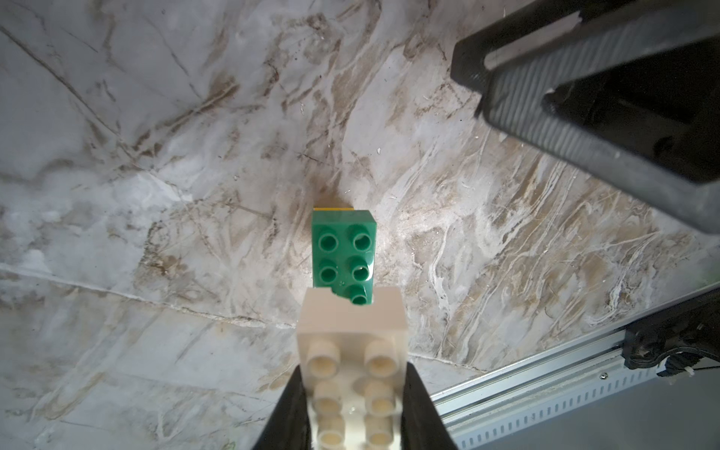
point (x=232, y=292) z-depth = 0.211 meters
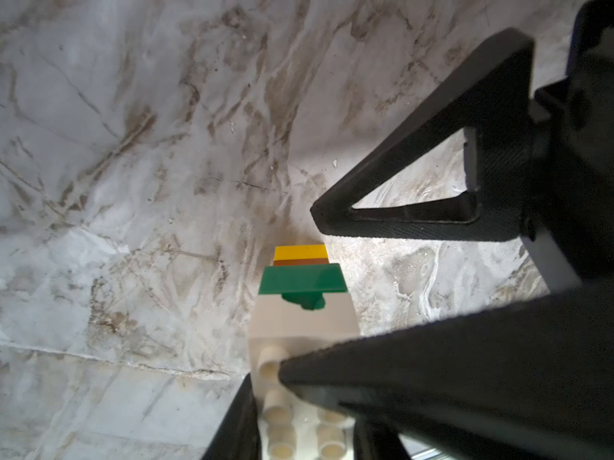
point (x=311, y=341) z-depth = 0.069 meters
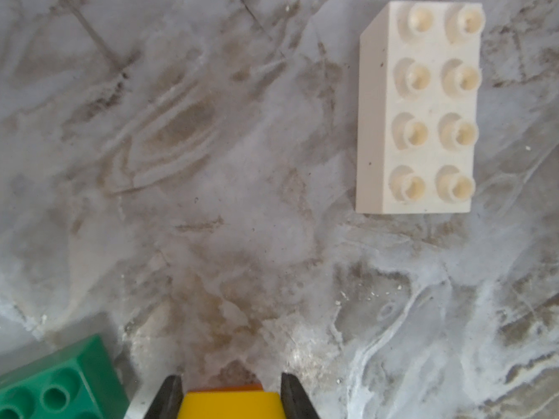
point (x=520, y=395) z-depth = 0.143 meters
